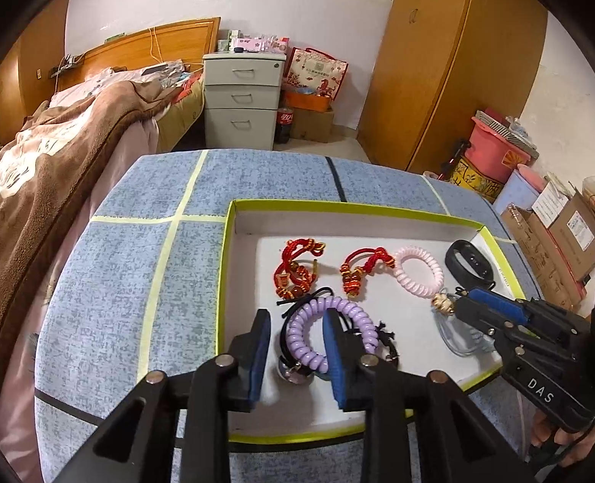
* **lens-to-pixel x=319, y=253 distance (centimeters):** 15.6
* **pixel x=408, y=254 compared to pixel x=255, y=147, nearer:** pixel x=408, y=254
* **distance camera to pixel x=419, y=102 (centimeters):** 81.2
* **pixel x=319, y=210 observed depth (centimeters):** 18.0
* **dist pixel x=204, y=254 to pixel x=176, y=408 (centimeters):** 12.0
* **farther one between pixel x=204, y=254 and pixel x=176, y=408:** pixel x=204, y=254
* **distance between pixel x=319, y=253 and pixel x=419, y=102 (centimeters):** 105.9
